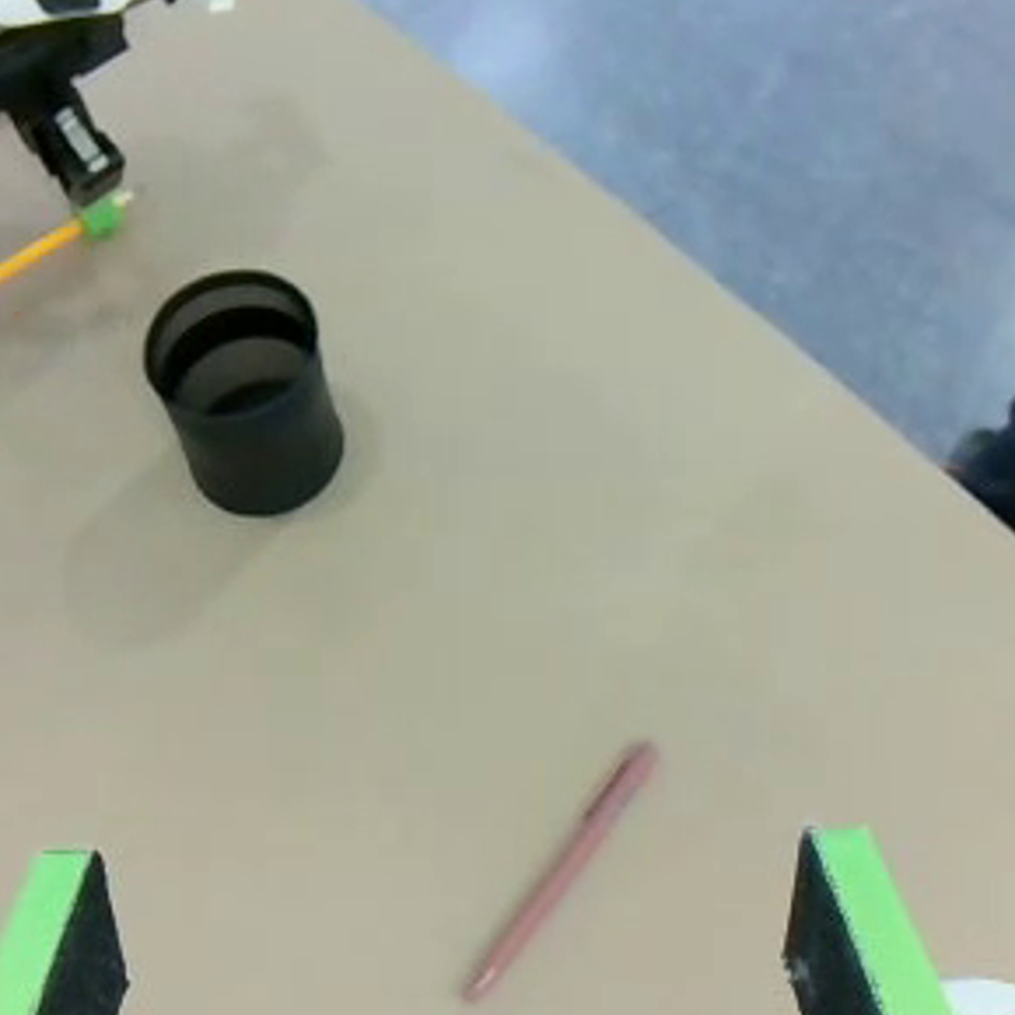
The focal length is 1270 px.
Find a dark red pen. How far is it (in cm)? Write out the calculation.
Position in the image: (565, 873)
Opposite edges: (468, 1001), (649, 744)
Size in pixels = sqrt((649 - 468)**2 + (1001 - 744)**2) = 314 px
True size ~ 14.2 cm
Distance = focal length * true size / size in pixels = 1270 * 14.2 / 314 = 57.4 cm
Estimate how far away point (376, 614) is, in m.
0.61
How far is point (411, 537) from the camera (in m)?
0.63
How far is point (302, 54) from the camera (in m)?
0.79
